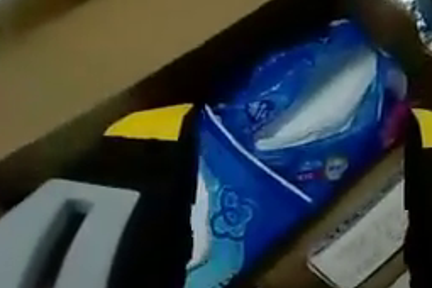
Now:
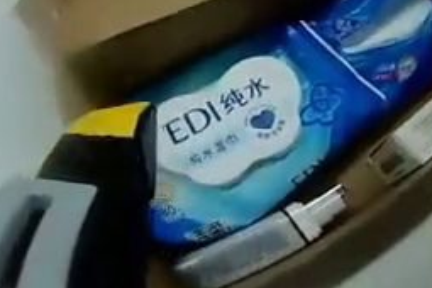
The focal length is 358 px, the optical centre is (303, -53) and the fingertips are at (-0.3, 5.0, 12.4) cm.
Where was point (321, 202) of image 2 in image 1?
out of view
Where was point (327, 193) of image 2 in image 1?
out of view
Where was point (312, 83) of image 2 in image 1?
[221, 187]
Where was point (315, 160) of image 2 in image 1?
[229, 273]
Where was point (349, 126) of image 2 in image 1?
[265, 239]
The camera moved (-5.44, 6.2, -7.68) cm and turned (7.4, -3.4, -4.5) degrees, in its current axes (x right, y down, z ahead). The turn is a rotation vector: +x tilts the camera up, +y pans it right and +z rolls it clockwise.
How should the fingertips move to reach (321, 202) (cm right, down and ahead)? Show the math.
Same point in image 1: out of view, so can't triangulate
Depth: about 17.7 cm
Right of the camera: about 1.1 cm
Down from the camera: about 15.5 cm
From the fingertips = (right, down, depth) - fingertips = (1.1, 15.5, 17.7) - (-0.3, 5.0, 12.4) = (1.4, 10.5, 5.3) cm
Between the fingers? no
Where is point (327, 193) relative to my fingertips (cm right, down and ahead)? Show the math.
Same point in image 1: out of view, so can't triangulate
Depth: about 18.4 cm
Right of the camera: about 1.5 cm
Down from the camera: about 15.3 cm
From the fingertips = (right, down, depth) - fingertips = (1.5, 15.3, 18.4) - (-0.3, 5.0, 12.4) = (1.8, 10.3, 6.0) cm
Between the fingers? no
